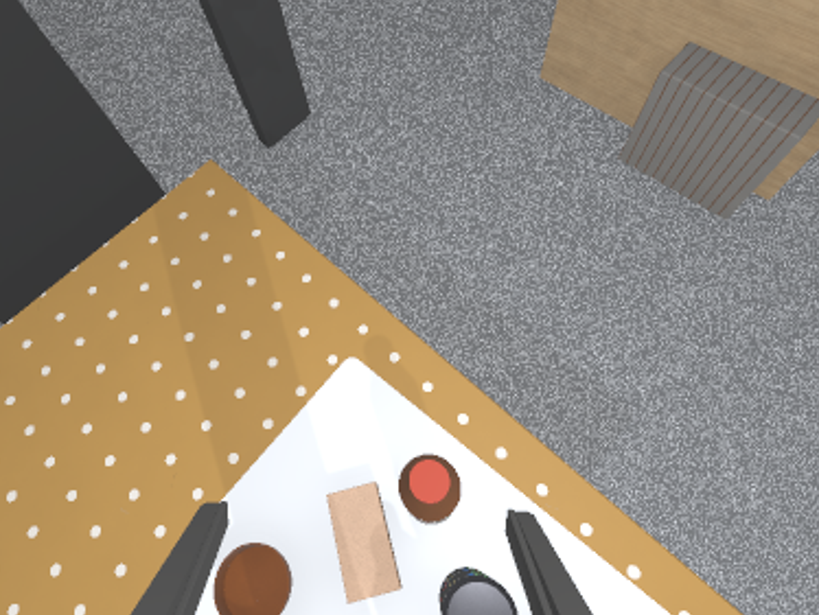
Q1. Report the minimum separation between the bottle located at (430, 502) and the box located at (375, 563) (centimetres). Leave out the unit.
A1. 2

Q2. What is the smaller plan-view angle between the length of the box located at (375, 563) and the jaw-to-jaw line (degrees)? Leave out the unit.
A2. 75

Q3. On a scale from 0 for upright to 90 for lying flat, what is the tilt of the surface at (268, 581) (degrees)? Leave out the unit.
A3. 90

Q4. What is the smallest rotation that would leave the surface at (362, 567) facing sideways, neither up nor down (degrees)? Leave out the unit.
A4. 90

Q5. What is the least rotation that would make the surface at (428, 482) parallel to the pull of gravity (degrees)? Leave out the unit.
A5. 90

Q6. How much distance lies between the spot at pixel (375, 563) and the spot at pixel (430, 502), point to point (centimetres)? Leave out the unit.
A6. 15

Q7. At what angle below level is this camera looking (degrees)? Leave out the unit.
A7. 67

